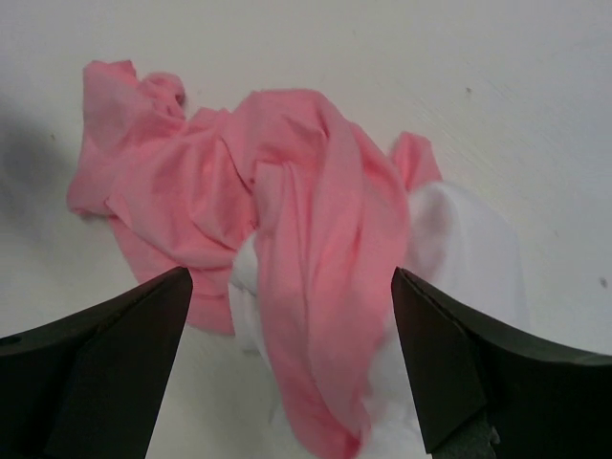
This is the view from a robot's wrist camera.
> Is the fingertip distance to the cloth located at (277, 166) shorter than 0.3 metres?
yes
